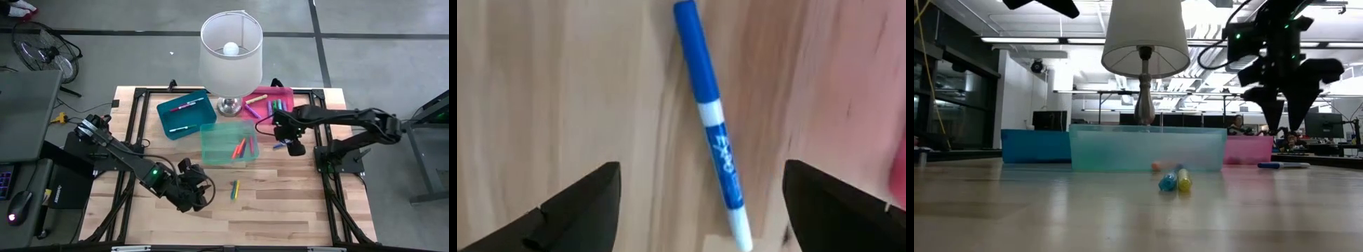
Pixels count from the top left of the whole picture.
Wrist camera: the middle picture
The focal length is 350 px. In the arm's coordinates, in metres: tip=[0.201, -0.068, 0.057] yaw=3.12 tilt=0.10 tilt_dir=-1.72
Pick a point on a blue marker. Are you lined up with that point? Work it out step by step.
Blue marker: at (711, 124)
Where the gripper would land: (692, 116)
Error right in the image ≈ 0.009 m
Error up in the image ≈ -0.002 m
Image right, in the arm's axes = (cos(yaw), sin(yaw)) = (cos(3.12), sin(3.12)) = (-1.000, 0.022)
Image up, in the arm's axes = (-sin(yaw), cos(yaw)) = (-0.022, -1.000)
Move = error right · image right + error up · image up = 0.009 · (-1.000, 0.022) + (-0.002) · (-0.022, -1.000) = (-0.009, 0.002) m
New position = tip + move = (0.201, -0.068) + (-0.009, 0.002) = (0.192, -0.066) m
Distance to move = √((-0.009)² + 0.002²) = 0.009 m
Lined up (within 0.02 m)? 0.009 < 0.02, so yes
